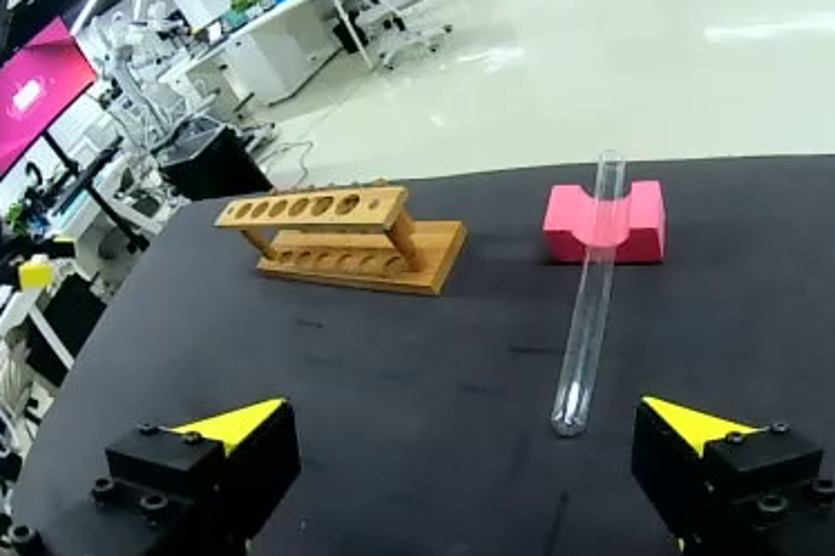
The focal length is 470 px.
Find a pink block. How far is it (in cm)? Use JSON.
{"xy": [568, 224], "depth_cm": 31.6}
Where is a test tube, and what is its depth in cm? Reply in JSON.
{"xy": [592, 291], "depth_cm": 30.3}
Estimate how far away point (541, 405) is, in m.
0.27
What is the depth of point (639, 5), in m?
2.43
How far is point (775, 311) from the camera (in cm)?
24.7
